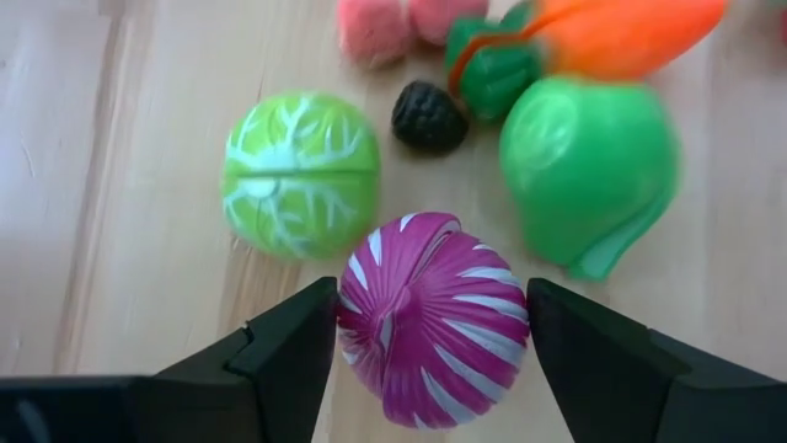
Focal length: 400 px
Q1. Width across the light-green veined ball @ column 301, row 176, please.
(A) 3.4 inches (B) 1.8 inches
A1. (B)

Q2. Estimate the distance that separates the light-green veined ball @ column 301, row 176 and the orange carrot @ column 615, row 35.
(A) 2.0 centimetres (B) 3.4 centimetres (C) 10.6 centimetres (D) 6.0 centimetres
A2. (C)

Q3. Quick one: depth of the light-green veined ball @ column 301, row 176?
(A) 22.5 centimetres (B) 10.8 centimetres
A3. (B)

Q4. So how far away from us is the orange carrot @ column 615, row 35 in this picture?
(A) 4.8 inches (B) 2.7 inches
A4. (A)

